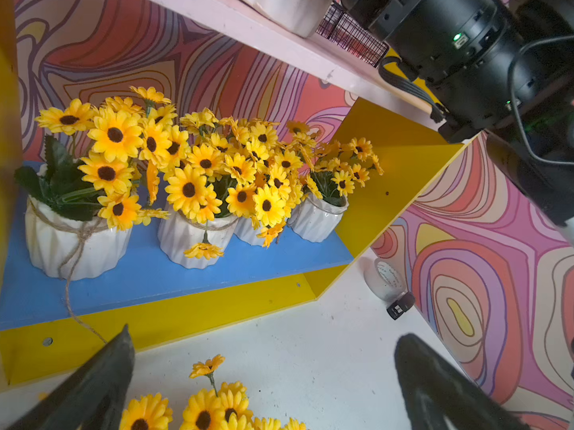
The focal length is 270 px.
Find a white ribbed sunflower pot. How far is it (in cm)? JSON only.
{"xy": [180, 233], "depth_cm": 29.9}
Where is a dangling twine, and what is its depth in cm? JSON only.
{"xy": [90, 228], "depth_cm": 22.9}
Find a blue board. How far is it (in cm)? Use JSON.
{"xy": [146, 279], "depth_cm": 29.6}
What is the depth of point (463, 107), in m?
0.207
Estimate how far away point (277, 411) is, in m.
0.394
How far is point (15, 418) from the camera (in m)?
0.279
